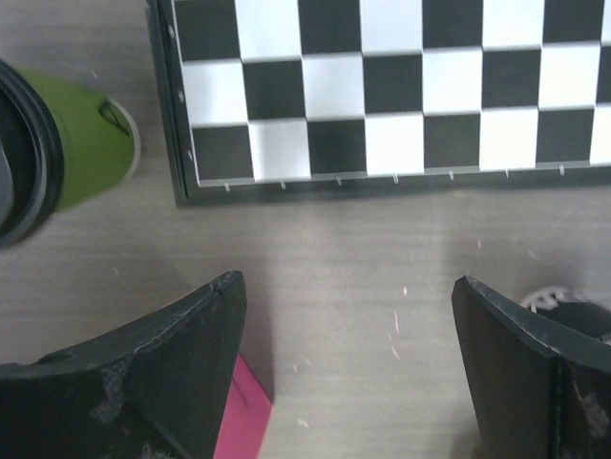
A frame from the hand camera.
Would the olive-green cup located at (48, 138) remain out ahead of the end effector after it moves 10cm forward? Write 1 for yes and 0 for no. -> 0
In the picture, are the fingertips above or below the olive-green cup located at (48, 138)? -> Below.
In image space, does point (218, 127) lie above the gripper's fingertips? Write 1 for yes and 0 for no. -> 1.
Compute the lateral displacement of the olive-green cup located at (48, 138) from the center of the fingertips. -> 12.4cm to the left.
